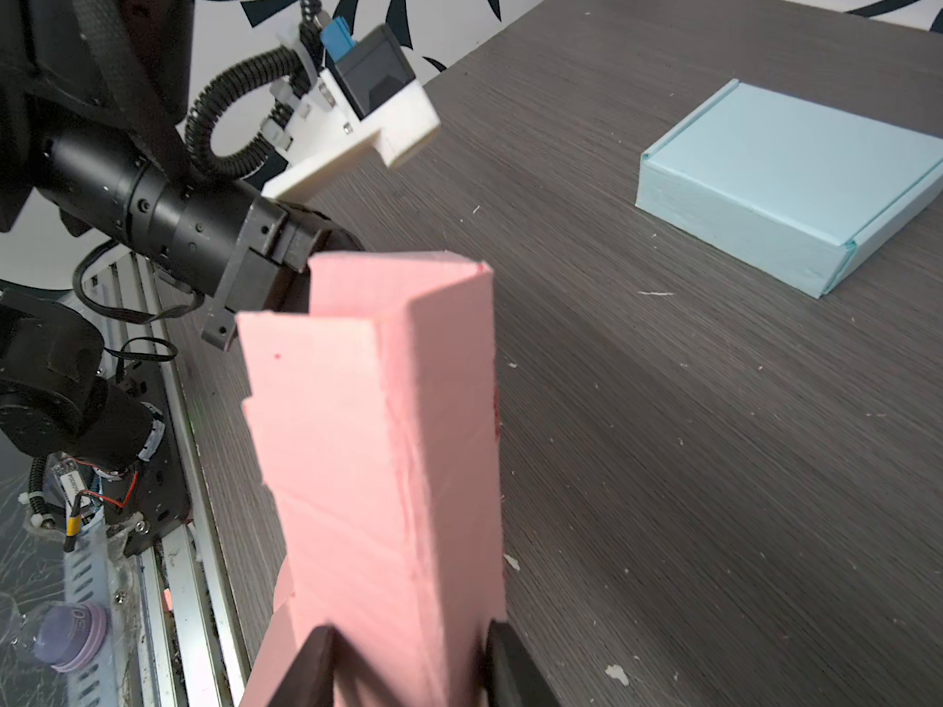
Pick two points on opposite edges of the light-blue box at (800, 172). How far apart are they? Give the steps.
True size ≈ 12.1 cm
Opposite edges: (773, 274), (819, 105)
Size in pixels = sqrt((819 - 773)^2 + (274 - 105)^2) = 175 px
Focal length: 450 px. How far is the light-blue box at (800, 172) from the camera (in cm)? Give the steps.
Depth = focal length * true size / size in pixels = 450 * 12.1 / 175 = 31.1 cm
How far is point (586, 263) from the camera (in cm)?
37.2
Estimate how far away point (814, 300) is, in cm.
30.0
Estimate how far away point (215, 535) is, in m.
0.359
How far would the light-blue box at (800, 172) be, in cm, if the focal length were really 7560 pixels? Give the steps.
Depth = focal length * true size / size in pixels = 7560 * 12.1 / 175 = 522.7 cm
